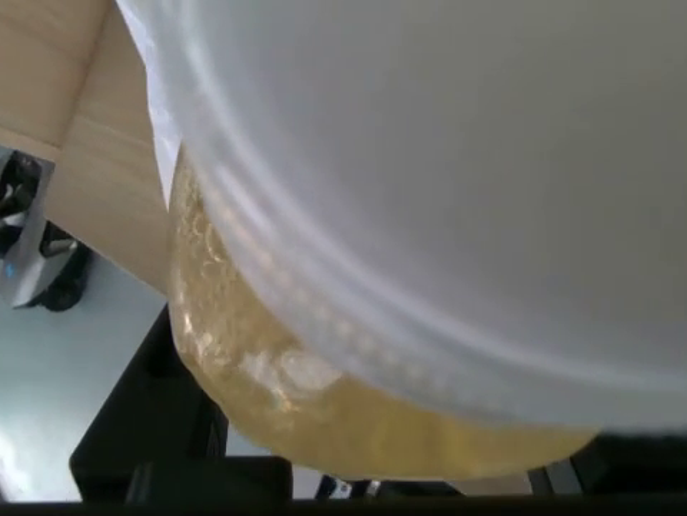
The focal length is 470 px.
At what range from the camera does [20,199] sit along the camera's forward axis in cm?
157.6

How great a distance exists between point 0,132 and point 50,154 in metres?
0.065

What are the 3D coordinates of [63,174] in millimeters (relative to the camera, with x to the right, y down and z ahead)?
(-354, -106, 567)

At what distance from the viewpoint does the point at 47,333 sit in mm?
1780

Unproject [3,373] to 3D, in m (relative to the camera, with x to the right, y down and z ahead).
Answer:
(-1.436, 0.488, 1.875)

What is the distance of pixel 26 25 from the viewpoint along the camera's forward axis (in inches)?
20.48

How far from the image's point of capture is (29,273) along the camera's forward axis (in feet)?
4.989

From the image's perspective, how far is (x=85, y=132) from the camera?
0.557 metres

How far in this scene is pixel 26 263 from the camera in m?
1.532

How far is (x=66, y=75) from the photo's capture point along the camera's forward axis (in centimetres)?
57.5

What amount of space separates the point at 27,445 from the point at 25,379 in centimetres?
25.7

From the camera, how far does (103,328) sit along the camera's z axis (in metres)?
1.632

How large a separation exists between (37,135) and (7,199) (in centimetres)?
128.4

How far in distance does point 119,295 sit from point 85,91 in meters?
1.202

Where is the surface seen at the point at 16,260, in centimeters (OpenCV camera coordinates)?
(-115.2, 0.8, 156.7)

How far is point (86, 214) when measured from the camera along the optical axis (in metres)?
0.525
